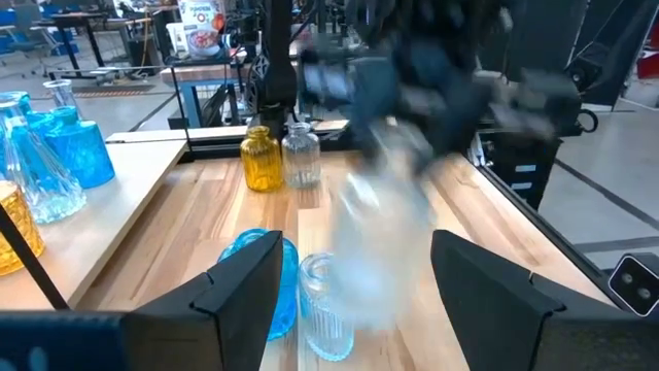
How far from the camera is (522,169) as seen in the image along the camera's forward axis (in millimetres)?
710

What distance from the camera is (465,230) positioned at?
44.0cm

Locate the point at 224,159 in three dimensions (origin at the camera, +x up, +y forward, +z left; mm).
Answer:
(58, 661, 211)

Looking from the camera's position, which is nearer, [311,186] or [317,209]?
[317,209]

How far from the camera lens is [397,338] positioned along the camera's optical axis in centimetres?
30.7

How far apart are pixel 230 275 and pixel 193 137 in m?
0.70

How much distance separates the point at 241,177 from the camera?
1.934ft

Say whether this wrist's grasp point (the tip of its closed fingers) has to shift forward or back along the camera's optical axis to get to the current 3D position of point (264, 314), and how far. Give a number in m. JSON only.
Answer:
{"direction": "back", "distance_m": 0.025}

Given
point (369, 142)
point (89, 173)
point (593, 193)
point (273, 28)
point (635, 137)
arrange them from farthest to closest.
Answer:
1. point (635, 137)
2. point (593, 193)
3. point (273, 28)
4. point (89, 173)
5. point (369, 142)

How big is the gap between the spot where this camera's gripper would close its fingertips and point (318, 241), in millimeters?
327

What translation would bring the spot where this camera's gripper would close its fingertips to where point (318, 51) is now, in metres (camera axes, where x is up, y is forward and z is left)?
(0.117, 0.127, 0.019)

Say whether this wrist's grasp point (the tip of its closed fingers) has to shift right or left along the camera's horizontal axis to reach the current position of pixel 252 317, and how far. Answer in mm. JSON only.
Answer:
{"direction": "left", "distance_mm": 28}

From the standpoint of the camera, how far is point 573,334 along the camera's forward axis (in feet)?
0.17

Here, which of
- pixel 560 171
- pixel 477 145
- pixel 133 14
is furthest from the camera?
pixel 133 14

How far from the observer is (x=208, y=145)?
0.68m

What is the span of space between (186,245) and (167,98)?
12.525 feet

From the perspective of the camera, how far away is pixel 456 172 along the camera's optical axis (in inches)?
22.94

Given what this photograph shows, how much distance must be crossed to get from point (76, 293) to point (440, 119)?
0.35 meters

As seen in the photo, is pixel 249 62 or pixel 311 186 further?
pixel 249 62

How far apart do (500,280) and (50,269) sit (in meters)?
0.42

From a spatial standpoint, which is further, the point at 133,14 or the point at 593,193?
the point at 133,14

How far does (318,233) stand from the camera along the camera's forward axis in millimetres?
447

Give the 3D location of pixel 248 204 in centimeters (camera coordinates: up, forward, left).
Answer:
(-2.5, 51.5, 12.8)

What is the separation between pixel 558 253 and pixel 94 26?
6.03 meters

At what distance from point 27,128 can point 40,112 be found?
8.5cm

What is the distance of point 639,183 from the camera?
81.30 inches

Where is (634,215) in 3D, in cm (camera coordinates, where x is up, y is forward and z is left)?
(-14.9, 178.3, -164.0)
